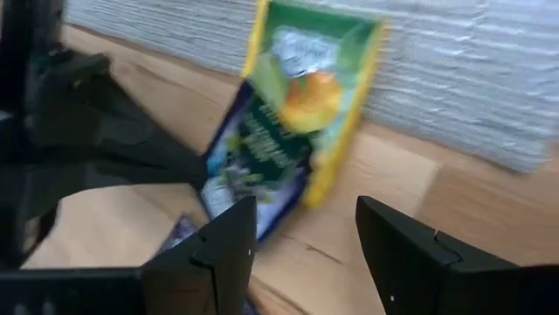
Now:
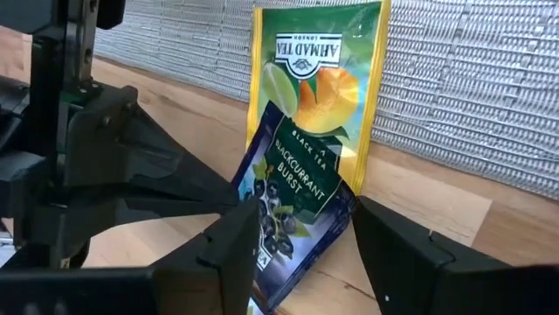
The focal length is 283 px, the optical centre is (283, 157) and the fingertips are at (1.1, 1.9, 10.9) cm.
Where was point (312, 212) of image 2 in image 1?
[280, 180]
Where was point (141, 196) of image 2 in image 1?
[112, 161]
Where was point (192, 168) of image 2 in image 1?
[163, 139]
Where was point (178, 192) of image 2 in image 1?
[149, 160]
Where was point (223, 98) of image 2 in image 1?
[204, 70]
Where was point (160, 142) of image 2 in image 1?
[132, 110]
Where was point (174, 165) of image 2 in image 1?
[145, 134]
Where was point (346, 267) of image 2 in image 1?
[309, 230]
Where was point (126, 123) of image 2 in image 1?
[97, 90]
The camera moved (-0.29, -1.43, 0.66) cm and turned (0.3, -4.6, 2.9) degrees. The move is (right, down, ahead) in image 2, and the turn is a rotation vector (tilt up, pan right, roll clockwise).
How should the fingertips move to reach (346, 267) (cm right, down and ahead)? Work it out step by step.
Match in image 1: (309, 230)
Lens distortion: small
Corrected for the turn = (309, 230) rotated by (-0.3, 4.6, -2.9) degrees = (336, 230)
Parallax in y = 230 - 267 = -37 px
Pixels from centre = 230 - 157 = 73 px
Depth = (focal length * move down - pixels from centre * move ahead) / parallax = (283 * (-1.43) - 73 * 0.66) / (-37) = (-404.69 - 48.18) / (-37) = -452.87 / (-37) = 12.2 cm
Right of the camera = (x - centre x) * depth / focal length = (346 - 283) * 12.2 / 283 = 2.7 cm
Down from the camera = (y - centre y) * depth / focal length = (267 - 157) * 12.2 / 283 = 4.7 cm
Offset = (right, down, depth) - fingertips = (2.7, 4.7, 12.2) - (1.1, 1.9, 10.9) = (1.6, 2.8, 1.3) cm
Between the fingers? no
